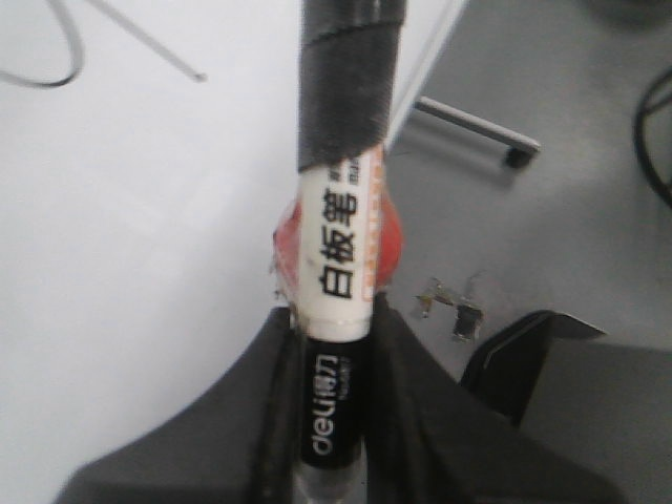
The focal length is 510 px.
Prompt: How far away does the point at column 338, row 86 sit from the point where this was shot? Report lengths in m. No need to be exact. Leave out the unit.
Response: 0.10

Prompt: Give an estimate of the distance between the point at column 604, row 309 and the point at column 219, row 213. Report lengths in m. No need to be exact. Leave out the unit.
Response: 1.09

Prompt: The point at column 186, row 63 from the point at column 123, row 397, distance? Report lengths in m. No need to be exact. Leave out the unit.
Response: 0.21

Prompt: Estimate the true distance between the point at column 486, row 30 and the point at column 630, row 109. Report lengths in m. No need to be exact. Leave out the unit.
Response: 0.46

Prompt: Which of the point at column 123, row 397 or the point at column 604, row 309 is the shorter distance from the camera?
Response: point at column 123, row 397

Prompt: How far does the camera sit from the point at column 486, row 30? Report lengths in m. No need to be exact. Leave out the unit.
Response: 1.53

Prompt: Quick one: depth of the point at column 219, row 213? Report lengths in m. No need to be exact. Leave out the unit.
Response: 0.36

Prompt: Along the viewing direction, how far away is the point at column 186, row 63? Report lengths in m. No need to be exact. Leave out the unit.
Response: 0.32

